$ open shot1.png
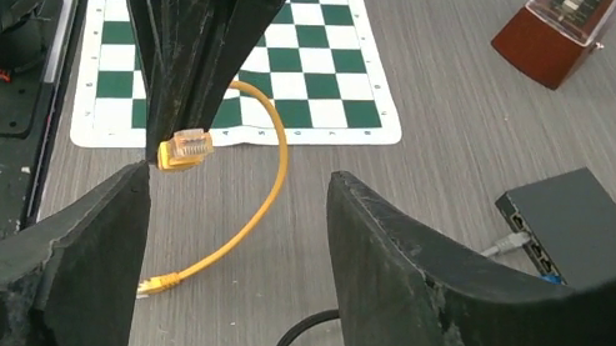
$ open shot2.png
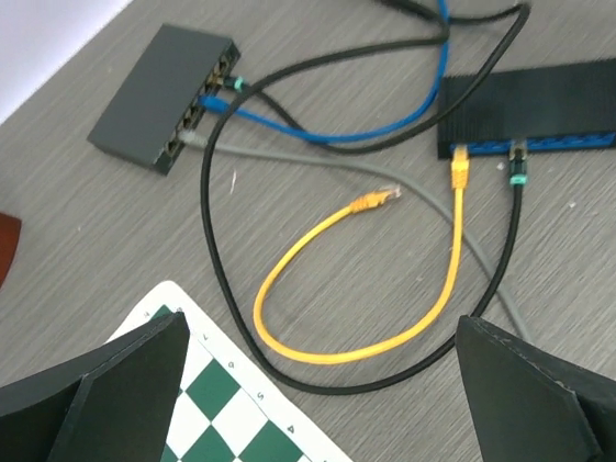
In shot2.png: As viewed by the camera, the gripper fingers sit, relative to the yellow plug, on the left.
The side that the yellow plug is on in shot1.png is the left.
